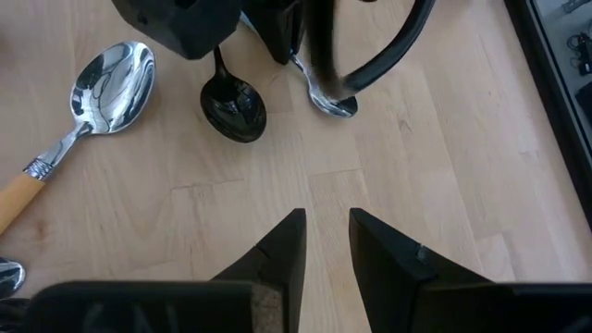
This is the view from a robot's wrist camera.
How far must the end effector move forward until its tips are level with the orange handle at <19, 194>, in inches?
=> 1.8 inches
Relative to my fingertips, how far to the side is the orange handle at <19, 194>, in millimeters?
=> 156 millimeters left
